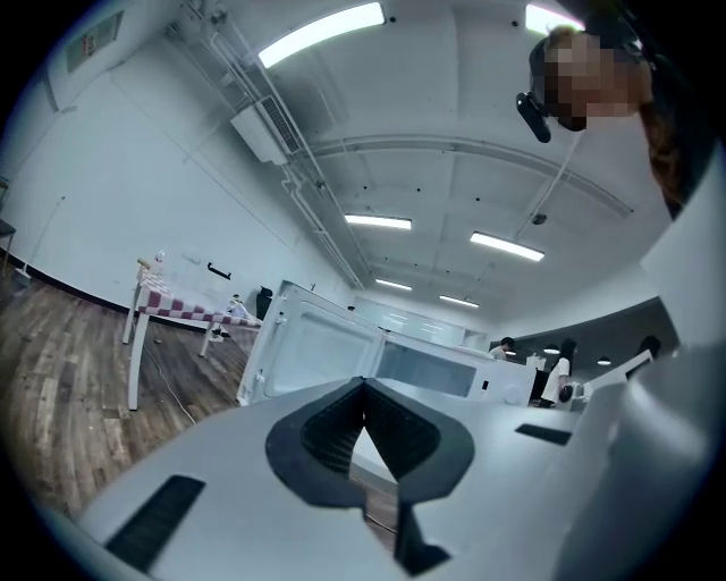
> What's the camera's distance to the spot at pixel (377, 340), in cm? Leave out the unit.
49.5
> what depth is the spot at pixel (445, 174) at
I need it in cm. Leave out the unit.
216.8
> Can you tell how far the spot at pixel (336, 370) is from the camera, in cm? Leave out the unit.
39.7
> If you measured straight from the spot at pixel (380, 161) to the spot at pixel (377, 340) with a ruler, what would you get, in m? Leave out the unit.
2.926
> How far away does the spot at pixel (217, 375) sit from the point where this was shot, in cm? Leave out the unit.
139.0
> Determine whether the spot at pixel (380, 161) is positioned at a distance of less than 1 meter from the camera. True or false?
false
